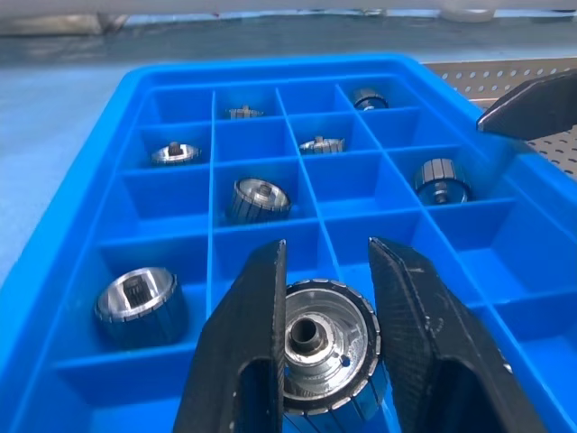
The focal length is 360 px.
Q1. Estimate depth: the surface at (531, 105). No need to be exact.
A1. Approximately 7 inches.

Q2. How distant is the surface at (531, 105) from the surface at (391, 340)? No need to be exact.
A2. Approximately 6 inches.

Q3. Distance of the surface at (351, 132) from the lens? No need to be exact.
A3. Approximately 10 inches.

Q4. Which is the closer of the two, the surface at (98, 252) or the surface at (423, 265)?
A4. The surface at (423, 265).

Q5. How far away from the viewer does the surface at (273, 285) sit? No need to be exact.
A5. Approximately 3 inches.

